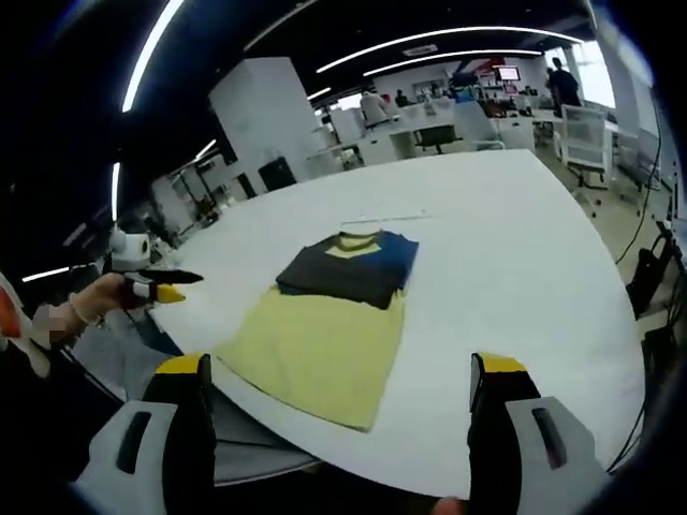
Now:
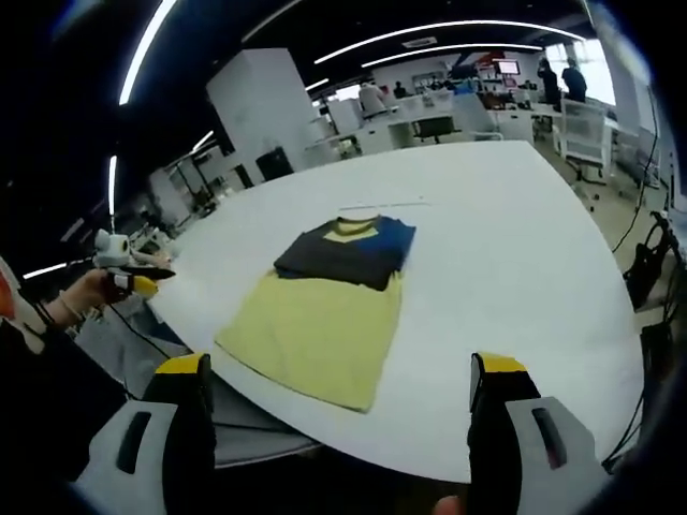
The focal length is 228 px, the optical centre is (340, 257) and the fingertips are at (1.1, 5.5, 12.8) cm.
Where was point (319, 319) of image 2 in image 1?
[321, 337]
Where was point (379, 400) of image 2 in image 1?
[381, 419]
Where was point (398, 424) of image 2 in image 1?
[400, 442]
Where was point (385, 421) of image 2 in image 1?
[388, 439]
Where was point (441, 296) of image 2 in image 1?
[444, 313]
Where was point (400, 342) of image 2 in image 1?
[403, 361]
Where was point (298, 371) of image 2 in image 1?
[301, 389]
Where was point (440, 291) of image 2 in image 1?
[443, 308]
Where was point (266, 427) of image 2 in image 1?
[267, 444]
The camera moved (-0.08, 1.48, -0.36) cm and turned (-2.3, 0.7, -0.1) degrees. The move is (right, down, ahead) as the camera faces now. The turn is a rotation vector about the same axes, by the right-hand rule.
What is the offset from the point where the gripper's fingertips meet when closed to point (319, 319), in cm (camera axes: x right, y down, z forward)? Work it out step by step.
Match in image 1: (321, 337)
Lens distortion: small
With the camera's turn undone = (321, 337) rotated by (2.3, -0.7, 0.1) degrees = (318, 327)
Shift in y = 327 - 319 = 8 px, too small to triangulate
Estimated depth ≈ 38.7 cm
Right of the camera ≈ -3.6 cm
Down from the camera ≈ 10.9 cm
From the fingertips = (right, down, depth) - fingertips = (-3.6, 10.9, 38.7) - (1.1, 5.5, 12.8) = (-4.7, 5.4, 25.9) cm
Between the fingers? no
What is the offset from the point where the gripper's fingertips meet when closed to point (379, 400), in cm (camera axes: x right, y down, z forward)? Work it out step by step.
Match in image 1: (381, 419)
Lens distortion: too large to triangulate
Estimated depth ≈ 24.2 cm
Right of the camera ≈ 5.0 cm
Down from the camera ≈ 18.1 cm
From the fingertips = (right, down, depth) - fingertips = (5.0, 18.1, 24.2) - (1.1, 5.5, 12.8) = (3.9, 12.6, 11.4) cm
Between the fingers? no
